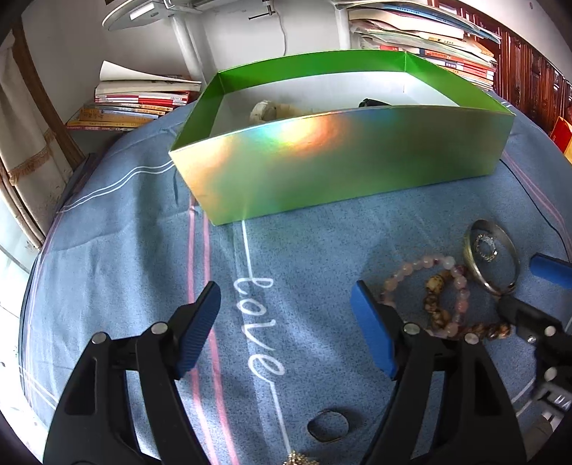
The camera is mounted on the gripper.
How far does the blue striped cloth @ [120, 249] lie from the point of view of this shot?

Roughly 177mm

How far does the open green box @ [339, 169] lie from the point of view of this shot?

Roughly 138mm

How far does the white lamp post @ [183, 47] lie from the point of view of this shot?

Roughly 314mm

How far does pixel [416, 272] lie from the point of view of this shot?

Roughly 123mm

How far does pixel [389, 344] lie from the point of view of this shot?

Roughly 68mm

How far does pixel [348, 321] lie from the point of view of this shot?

Roughly 116mm

